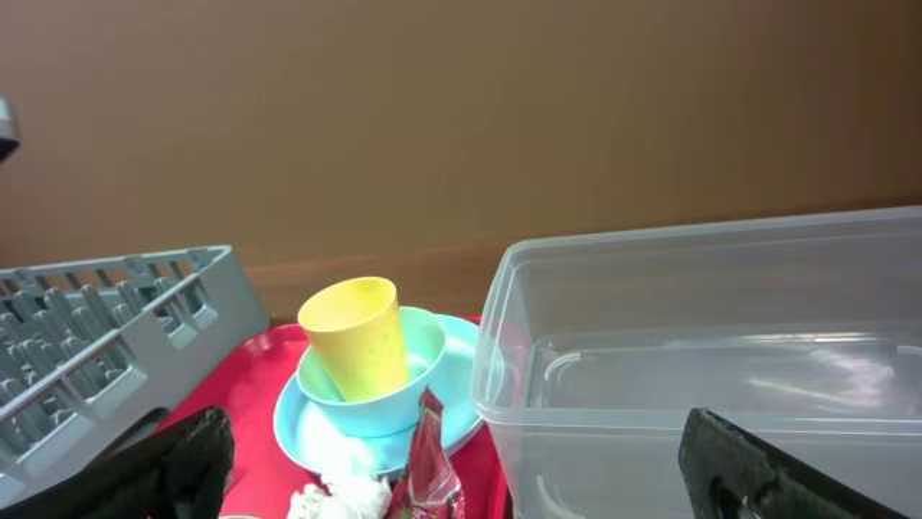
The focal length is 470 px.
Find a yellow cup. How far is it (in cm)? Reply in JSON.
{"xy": [366, 355], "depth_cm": 33.1}
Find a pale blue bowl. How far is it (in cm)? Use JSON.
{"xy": [376, 417], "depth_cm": 31.6}
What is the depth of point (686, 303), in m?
0.357
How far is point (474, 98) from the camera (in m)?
0.556
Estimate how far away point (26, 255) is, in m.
0.793
